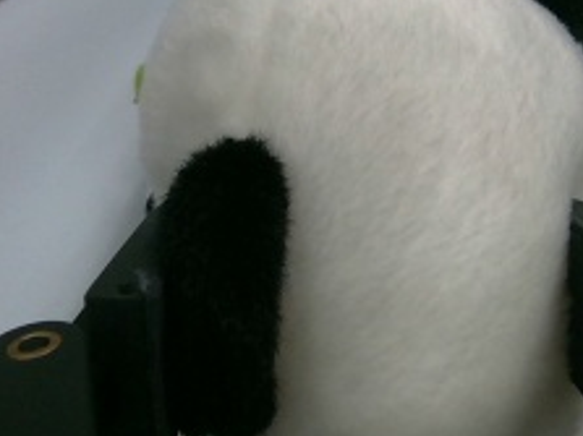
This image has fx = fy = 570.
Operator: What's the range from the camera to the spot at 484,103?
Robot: 3.1 inches
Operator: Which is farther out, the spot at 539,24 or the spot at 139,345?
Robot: the spot at 539,24
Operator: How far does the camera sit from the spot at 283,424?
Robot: 3.3 inches
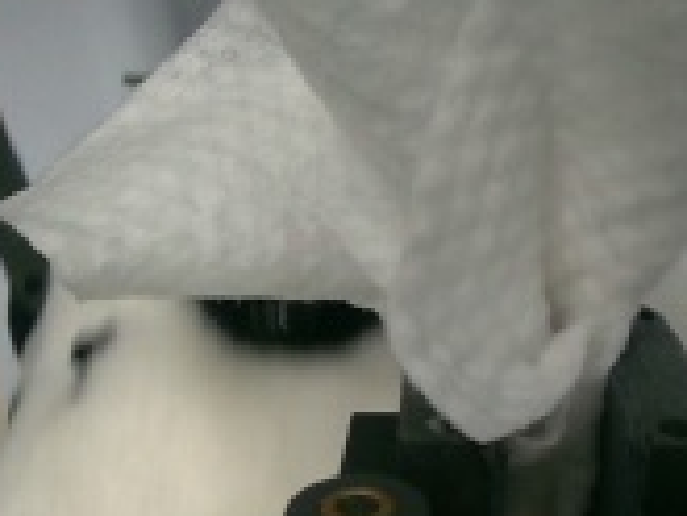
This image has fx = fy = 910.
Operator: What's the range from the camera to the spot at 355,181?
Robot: 3.5 inches
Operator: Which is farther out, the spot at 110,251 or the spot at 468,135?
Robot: the spot at 110,251
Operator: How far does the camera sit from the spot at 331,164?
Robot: 3.6 inches
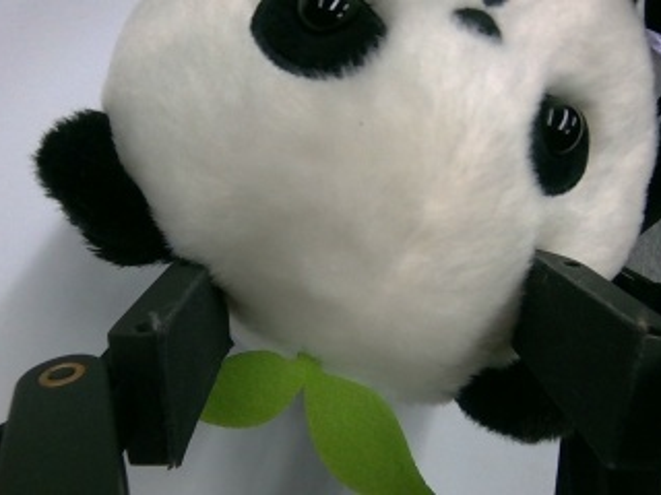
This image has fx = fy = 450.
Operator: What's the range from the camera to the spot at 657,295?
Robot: 13.8 inches
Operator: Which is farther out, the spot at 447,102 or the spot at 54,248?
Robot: the spot at 54,248
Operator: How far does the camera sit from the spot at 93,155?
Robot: 3.4 inches
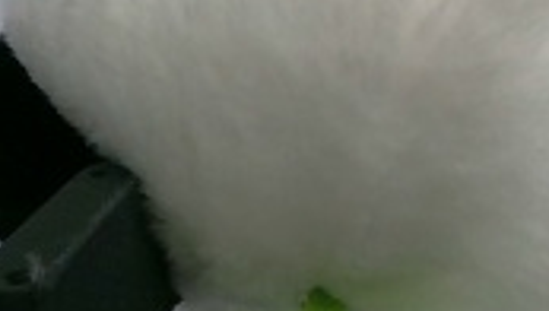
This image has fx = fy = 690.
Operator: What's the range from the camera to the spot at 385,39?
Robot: 2.9 inches
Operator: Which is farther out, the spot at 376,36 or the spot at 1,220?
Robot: the spot at 1,220
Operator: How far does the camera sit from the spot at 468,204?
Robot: 3.2 inches
